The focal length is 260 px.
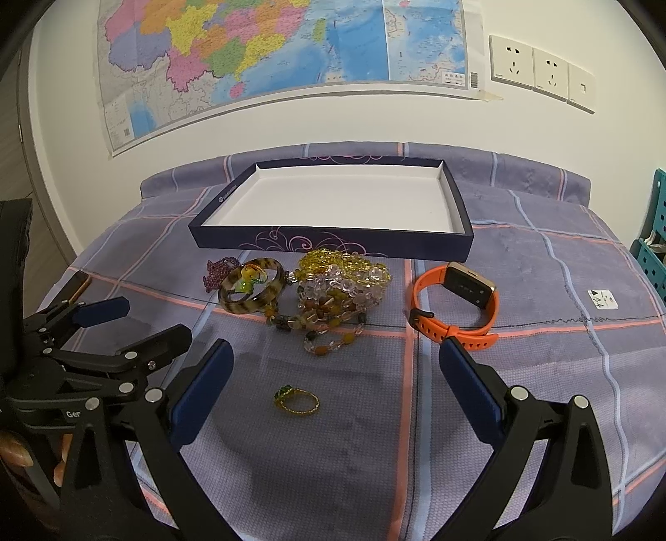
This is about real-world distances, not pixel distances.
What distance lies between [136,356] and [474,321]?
213 mm

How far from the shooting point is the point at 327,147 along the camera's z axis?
1.369 feet

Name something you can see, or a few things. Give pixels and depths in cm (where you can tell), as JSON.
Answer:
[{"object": "empty navy box lid", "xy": [333, 246], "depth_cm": 23.4}, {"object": "tortoiseshell bangle", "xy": [253, 290]}]

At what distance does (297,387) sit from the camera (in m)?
0.145

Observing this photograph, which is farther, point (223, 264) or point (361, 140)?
point (361, 140)

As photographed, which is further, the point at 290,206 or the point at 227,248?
the point at 290,206

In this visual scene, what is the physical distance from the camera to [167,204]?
0.404 metres

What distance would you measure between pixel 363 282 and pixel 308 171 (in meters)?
0.257

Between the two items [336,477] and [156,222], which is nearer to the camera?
[336,477]

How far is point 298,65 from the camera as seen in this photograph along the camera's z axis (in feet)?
1.102

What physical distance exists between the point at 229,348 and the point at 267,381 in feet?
0.193

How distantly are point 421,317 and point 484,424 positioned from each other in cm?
10.0

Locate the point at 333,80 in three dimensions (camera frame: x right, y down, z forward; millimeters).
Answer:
(-4, -318, 348)

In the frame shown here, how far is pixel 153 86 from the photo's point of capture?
0.365 metres

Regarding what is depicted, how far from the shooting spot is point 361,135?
406mm

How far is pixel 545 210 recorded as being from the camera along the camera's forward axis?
27.3 centimetres

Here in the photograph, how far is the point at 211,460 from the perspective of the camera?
105 millimetres

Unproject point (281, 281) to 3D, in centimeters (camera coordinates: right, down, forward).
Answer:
(-4.6, 1.2, 21.2)
